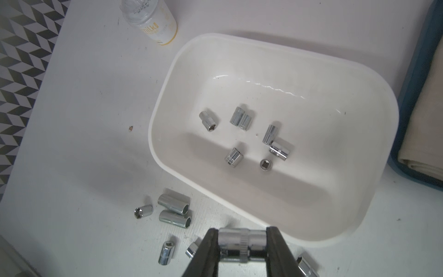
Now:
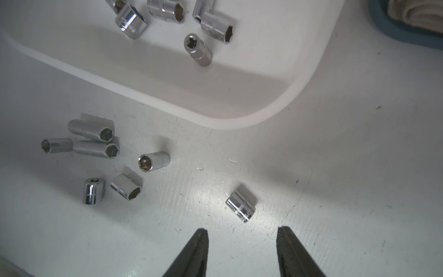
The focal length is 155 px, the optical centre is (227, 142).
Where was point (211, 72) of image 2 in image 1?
[270, 175]
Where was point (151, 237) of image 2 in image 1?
out of view
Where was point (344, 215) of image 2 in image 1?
out of view
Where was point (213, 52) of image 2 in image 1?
[273, 162]
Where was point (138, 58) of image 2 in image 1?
[215, 155]
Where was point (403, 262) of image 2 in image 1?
out of view
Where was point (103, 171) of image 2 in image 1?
[175, 236]
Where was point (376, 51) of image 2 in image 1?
[395, 182]
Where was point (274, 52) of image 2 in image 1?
[319, 170]
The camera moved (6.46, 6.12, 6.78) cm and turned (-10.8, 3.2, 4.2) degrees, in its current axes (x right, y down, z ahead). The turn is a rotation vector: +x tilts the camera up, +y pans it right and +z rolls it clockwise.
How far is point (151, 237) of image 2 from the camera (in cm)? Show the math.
In image 1: out of view, so can't triangulate
Depth by eye ~ 17.9 cm
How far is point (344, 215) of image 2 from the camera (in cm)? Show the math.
In image 1: out of view, so can't triangulate
Depth by eye ~ 13.4 cm
